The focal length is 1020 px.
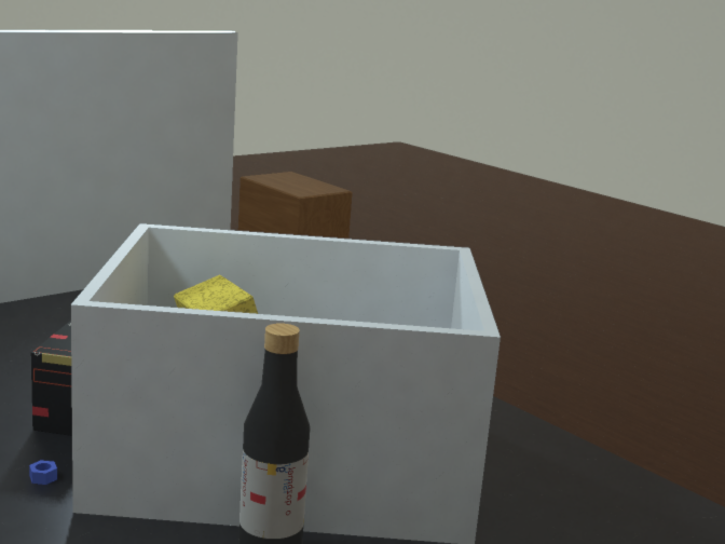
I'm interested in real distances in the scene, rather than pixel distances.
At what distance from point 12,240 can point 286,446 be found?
0.821 m

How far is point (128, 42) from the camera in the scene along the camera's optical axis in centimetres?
157.6

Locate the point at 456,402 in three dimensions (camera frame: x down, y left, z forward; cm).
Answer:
(12.3, -8.9, 96.6)

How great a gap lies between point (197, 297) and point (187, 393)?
198 mm

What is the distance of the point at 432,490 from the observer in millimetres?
994

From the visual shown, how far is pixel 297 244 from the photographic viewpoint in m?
1.218

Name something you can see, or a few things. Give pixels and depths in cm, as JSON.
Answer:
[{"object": "bottle", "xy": [275, 448], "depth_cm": 89.1}, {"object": "nut", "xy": [43, 472], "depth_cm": 104.8}]

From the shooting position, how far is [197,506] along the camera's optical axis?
1001 millimetres

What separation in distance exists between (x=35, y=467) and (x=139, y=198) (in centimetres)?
69.3

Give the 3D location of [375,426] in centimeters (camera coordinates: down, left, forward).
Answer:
(14.8, -1.3, 97.4)

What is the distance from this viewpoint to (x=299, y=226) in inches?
115.45

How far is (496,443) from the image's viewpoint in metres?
1.230

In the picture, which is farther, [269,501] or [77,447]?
[77,447]

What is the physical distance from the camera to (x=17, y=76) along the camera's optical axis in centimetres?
147.3

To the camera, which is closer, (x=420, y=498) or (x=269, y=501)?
(x=269, y=501)

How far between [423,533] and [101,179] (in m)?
0.868

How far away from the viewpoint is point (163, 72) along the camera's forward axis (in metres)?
1.631
